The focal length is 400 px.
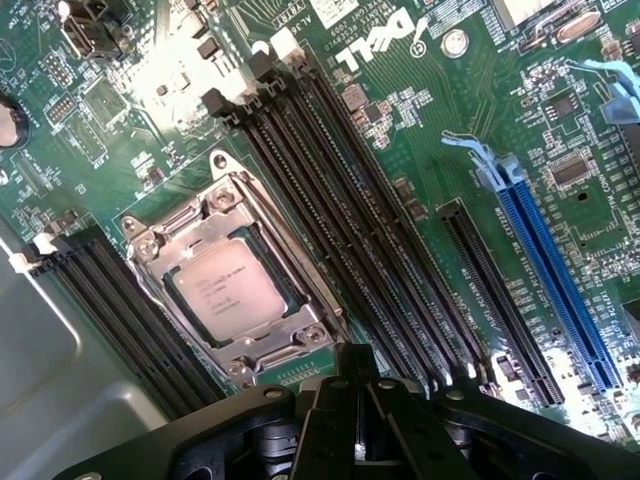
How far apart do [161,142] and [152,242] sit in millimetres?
43

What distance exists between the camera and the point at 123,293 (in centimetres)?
18.6

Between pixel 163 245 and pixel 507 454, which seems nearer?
pixel 507 454

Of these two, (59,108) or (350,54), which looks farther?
(59,108)

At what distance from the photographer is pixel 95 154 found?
16.7 centimetres

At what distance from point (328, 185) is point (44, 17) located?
0.421 feet

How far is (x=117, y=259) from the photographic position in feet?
0.599

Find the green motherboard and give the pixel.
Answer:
(420,110)

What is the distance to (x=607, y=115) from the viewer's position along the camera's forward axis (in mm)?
120

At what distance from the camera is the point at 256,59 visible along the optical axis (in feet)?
0.399

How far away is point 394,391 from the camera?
105 millimetres

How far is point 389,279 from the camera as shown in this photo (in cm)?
15.4

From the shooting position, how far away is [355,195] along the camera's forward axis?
0.143 metres

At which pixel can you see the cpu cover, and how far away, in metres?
(161,258), 0.171 metres

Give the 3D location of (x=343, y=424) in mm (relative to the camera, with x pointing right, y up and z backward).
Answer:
(5, -40, -86)

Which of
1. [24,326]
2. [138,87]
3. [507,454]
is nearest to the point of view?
[507,454]

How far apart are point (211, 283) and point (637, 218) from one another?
0.159 meters

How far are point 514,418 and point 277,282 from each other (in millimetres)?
98

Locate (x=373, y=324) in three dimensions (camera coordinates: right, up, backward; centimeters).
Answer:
(2.2, -3.3, -16.0)
